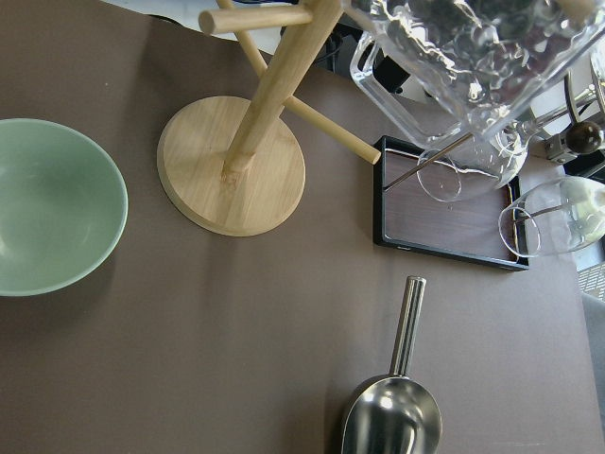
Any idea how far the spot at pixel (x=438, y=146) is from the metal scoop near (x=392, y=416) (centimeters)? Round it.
27 cm.
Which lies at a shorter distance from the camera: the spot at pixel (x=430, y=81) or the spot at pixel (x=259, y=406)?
The spot at pixel (x=430, y=81).
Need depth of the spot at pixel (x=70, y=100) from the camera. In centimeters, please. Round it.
40 cm.
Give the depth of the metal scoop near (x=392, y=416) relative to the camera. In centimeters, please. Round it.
40 cm.
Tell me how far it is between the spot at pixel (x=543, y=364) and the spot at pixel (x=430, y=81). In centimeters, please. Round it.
46 cm.
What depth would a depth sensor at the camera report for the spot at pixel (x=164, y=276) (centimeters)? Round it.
39 cm.
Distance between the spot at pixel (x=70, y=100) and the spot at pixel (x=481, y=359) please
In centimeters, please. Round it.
50 cm.
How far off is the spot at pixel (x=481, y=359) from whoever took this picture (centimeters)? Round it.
49 cm.
